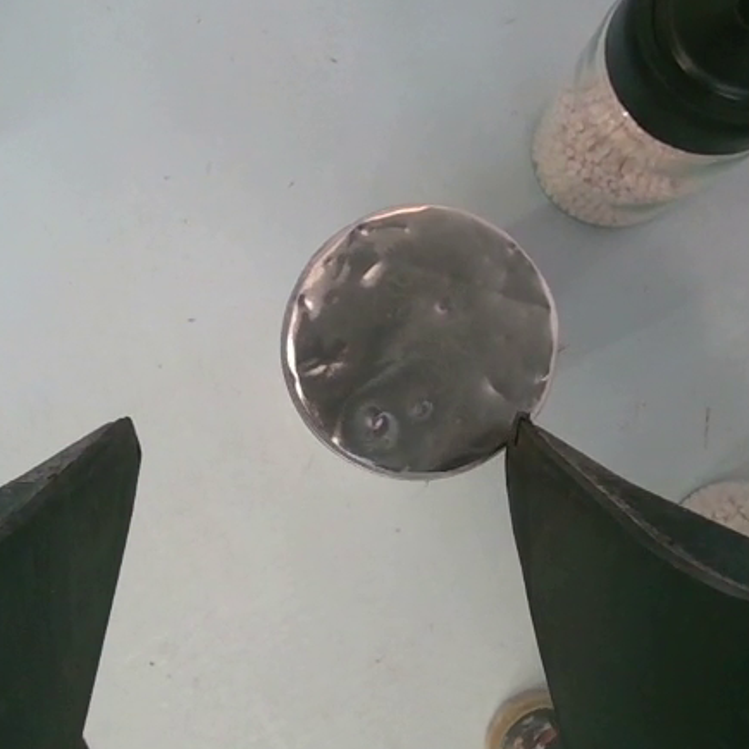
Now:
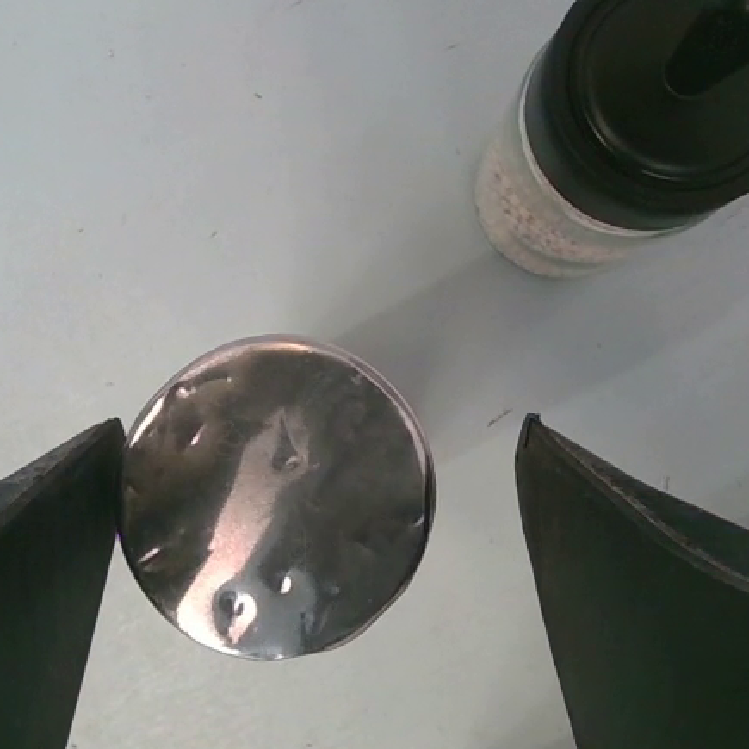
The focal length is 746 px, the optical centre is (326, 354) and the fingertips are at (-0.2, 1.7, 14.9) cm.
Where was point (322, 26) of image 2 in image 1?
[392, 0]
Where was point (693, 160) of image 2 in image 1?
out of view
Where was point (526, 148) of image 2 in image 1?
[605, 85]
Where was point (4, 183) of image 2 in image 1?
[93, 134]
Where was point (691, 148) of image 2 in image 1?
out of view
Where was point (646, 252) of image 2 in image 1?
[697, 193]
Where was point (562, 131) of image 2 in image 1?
[647, 58]
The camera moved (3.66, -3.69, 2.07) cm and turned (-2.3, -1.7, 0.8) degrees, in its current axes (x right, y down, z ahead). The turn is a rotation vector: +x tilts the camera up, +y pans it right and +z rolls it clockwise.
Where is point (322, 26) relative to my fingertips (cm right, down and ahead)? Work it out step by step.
Match in image 1: (392, 0)
Lens distortion: small
With the camera's turn undone = (392, 0) rotated by (2.3, 1.7, -0.8) degrees = (411, -40)
Parallax in x = 411 − 322 = 89 px
Pixels from centre = 411 − 326 = 85 px
Depth = (focal length × move right − pixels from centre × move ahead) ÷ parallax = (746 × 3.66 − 85 × 2.07) ÷ 89 = (2730.36 − 175.95) ÷ 89 = 2554.41 ÷ 89 = 28.7 cm
Right of the camera = (x − centre x) × depth ÷ focal length = (322 − 326) × 28.7 ÷ 746 = -0.2 cm
Down from the camera = (y − centre y) × depth ÷ focal length = (26 − 354) × 28.7 ÷ 746 = -12.6 cm
Offset = (right, down, depth) − fingertips = (-0.2, -12.6, 28.7) − (-0.2, 1.7, 14.9) = (0.0, -14.3, 13.8) cm
Between the fingers? no
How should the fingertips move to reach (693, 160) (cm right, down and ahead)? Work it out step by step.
Match in image 1: out of view, so can't triangulate
Depth by eye ≈ 16.8 cm
Right of the camera = (x − centre x) × depth ÷ focal length = (693 − 326) × 16.8 ÷ 746 = 8.3 cm
Down from the camera = (y − centre y) × depth ÷ focal length = (160 − 354) × 16.8 ÷ 746 = -4.4 cm
Offset = (right, down, depth) − fingertips = (8.3, -4.4, 16.8) − (-0.2, 1.7, 14.9) = (8.5, -6.1, 1.9) cm
Between the fingers? no
